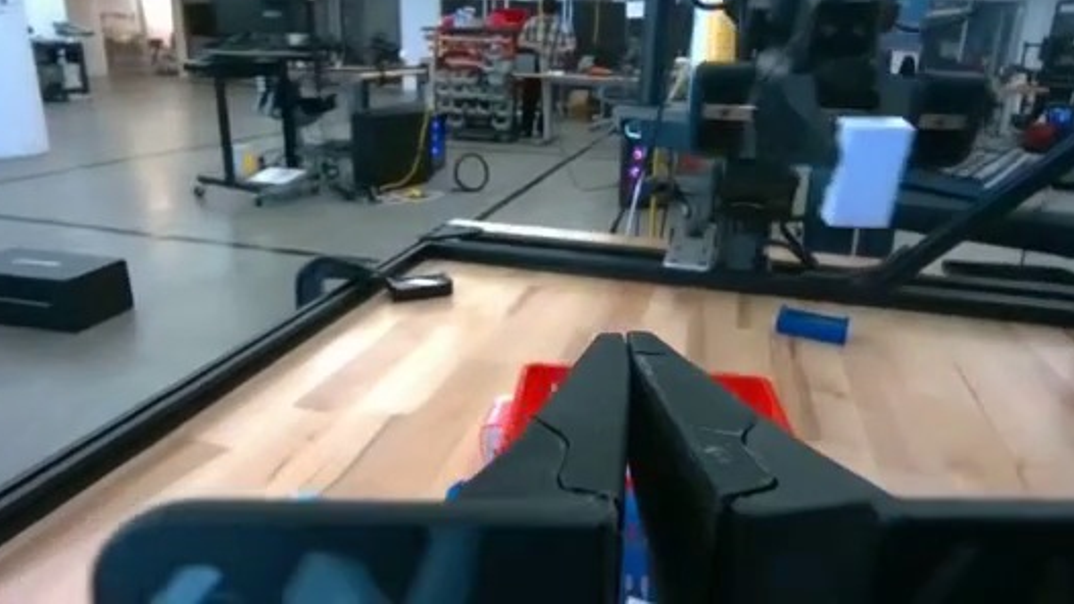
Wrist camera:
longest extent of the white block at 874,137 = 63 millimeters
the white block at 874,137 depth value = 357 millimeters
